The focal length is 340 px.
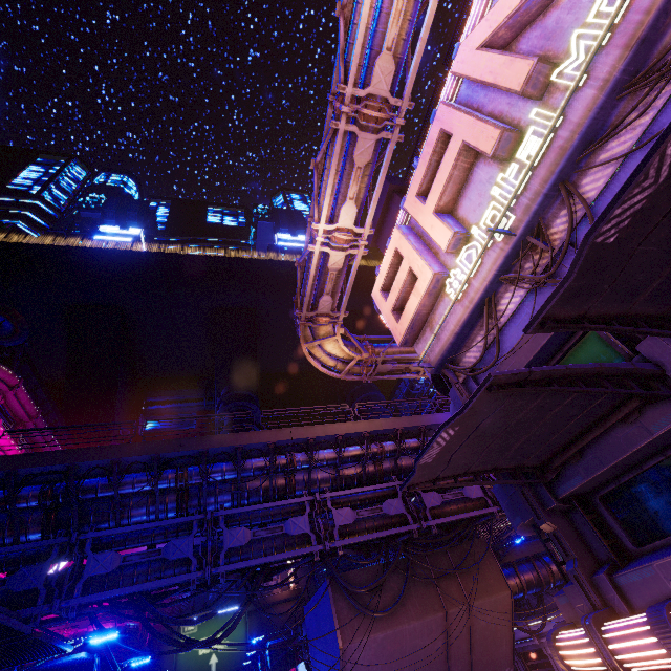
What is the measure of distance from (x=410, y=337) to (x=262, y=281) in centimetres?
6251

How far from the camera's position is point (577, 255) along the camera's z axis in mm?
3812

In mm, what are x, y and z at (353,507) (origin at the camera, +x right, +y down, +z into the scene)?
(1013, 9518, 18516)

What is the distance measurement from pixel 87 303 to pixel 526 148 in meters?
73.7

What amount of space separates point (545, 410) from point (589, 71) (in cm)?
692

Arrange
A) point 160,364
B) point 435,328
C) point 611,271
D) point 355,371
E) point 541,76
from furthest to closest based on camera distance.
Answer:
point 160,364 → point 355,371 → point 435,328 → point 541,76 → point 611,271

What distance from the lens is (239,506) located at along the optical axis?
15992mm

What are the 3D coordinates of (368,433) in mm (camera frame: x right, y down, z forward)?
(1764, 5237, 17922)

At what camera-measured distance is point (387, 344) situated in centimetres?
2367

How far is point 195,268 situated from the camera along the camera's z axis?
68750mm

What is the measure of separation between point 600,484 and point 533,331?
624 cm

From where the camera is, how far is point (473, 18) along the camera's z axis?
10.2m

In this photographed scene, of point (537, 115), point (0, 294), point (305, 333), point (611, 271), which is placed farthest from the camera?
point (0, 294)

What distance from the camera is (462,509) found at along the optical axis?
18359mm

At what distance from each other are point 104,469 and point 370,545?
1266 centimetres

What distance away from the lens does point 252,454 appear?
54.9 feet

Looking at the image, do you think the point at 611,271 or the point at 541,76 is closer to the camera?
the point at 611,271

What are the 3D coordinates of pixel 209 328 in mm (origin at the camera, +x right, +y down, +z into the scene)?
(-27348, -1475, 72625)

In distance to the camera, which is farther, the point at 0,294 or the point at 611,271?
the point at 0,294

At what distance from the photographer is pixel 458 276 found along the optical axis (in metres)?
10.5

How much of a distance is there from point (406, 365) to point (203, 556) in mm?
16003

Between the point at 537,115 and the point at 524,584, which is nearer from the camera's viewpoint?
the point at 537,115

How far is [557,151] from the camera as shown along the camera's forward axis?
7.48m
